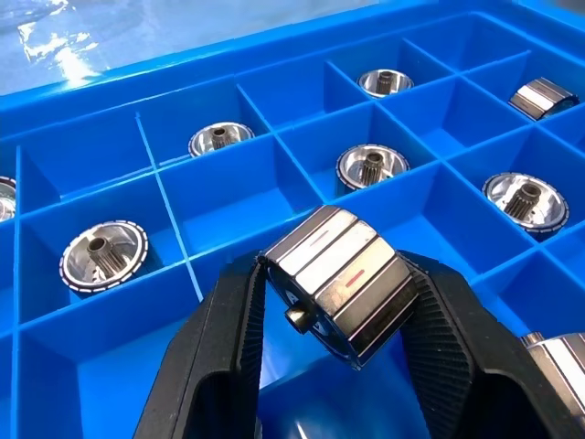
Of the two, the metal rollers at (337, 283) and pixel (198, 238), the one nearest the camera is the metal rollers at (337, 283).
The range from the camera to pixel (306, 254) is 0.082 metres.
Pixel (96, 380) is at a depth of 0.125 metres.
